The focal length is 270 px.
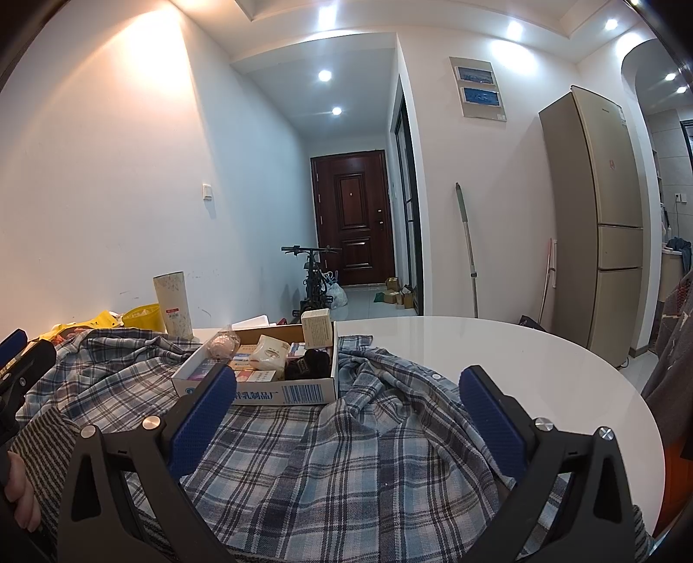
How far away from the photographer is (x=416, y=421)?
10.17 inches

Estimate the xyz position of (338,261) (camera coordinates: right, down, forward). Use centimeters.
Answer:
(-10.4, -44.4, 430.0)

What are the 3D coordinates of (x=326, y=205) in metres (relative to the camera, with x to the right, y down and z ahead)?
(-0.298, -1.349, 4.142)

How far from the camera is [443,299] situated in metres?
1.55

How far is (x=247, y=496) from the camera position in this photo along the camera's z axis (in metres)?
0.17

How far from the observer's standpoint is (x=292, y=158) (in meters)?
3.00

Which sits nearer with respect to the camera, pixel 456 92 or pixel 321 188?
pixel 456 92

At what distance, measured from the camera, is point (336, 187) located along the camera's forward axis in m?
4.07

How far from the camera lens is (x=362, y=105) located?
8.518 ft

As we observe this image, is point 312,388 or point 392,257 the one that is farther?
point 392,257

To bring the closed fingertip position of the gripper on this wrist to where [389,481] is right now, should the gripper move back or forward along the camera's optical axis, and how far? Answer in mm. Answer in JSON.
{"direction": "forward", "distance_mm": 51}

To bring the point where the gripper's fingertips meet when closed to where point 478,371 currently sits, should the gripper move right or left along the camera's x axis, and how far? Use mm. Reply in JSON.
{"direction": "right", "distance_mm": 49}

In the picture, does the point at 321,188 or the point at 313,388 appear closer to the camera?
the point at 313,388

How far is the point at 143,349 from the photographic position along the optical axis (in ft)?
1.36

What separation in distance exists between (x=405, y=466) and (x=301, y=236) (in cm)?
334.2

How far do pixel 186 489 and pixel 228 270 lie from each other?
62.23 inches

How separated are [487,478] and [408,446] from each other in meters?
0.09

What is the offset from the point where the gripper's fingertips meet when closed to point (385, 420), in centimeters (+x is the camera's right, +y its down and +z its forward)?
(4.1, 10.3, 12.7)

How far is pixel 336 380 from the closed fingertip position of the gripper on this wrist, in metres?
0.21

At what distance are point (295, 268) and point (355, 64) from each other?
89.53 inches

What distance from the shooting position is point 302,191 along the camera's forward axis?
3.46m

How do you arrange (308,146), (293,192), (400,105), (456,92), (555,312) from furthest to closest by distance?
(308,146) > (293,192) > (400,105) > (555,312) > (456,92)

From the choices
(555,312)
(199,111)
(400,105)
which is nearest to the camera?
(199,111)

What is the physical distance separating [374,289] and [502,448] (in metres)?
3.97

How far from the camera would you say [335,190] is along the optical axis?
4.08m

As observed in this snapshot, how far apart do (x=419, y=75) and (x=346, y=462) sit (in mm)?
1918

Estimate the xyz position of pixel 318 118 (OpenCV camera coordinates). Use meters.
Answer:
(-0.340, -2.206, 2.921)
